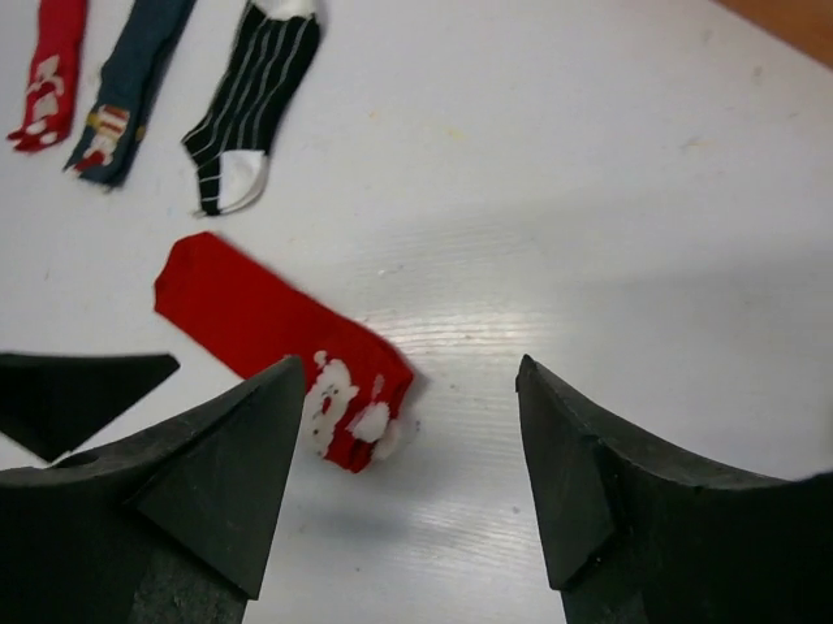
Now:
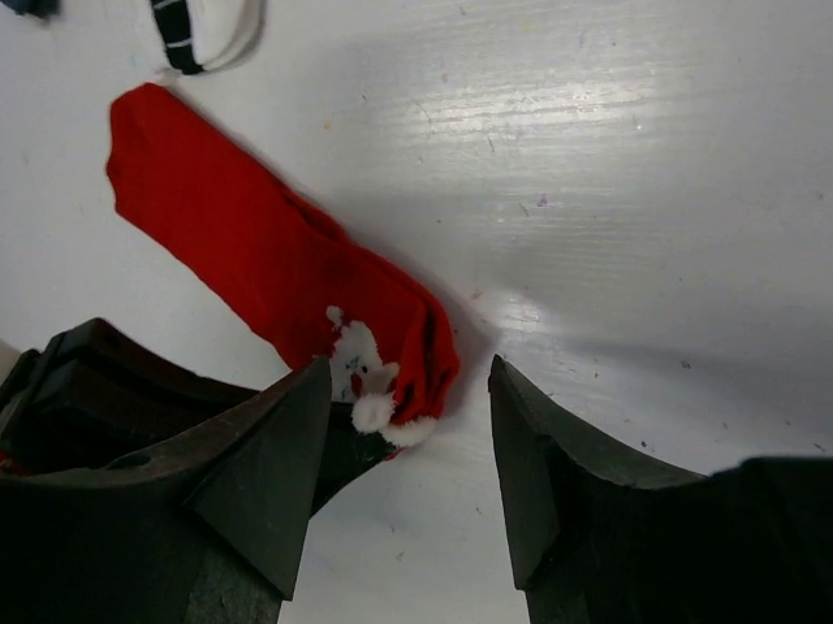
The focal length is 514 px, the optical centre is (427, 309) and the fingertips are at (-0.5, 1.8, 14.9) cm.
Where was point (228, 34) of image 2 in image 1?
[244, 193]
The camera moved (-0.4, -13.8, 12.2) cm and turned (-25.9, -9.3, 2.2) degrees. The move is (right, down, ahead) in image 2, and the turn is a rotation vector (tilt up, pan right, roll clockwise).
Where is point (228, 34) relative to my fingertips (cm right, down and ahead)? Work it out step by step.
Same point in image 1: (244, 193)
Lens distortion: small
With the camera's turn undone = (244, 193) rotated by (25.9, 9.3, -2.2) degrees = (294, -79)
Shift in y = -79 - 34 = -113 px
Pixels from centre = -79 - 309 = -388 px
Depth = (focal length * move down - pixels from centre * move ahead) / shift = (514 * (-13.8) - (-388) * 12.2) / (-113) = (-7093.2 - (-4733.6)) / (-113) = -2359.6 / (-113) = 20.9 cm
Right of the camera ~ -8.2 cm
Down from the camera ~ -11.4 cm
Offset = (right, down, depth) - fingertips = (-8.2, -11.4, 20.9) - (-0.5, 1.8, 14.9) = (-7.7, -13.2, 6.0) cm
Between the fingers? no
